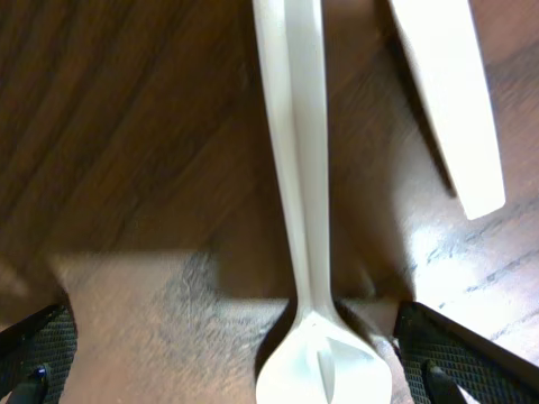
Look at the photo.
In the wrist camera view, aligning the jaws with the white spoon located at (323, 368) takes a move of 2.6 cm right and 1.1 cm down.
